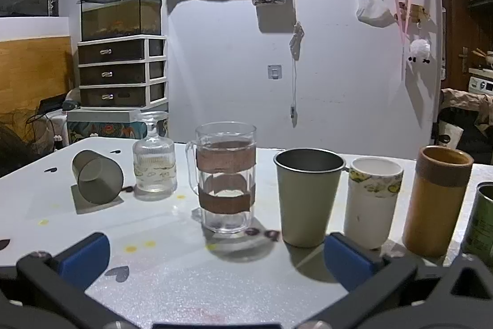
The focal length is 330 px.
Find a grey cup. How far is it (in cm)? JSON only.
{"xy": [307, 174], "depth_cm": 33.5}
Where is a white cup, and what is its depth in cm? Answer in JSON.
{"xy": [374, 178], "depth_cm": 32.3}
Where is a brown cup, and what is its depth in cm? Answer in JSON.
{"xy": [441, 168], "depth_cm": 29.8}
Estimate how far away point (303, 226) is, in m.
0.37
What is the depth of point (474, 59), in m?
2.51
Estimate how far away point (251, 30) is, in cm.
124.2
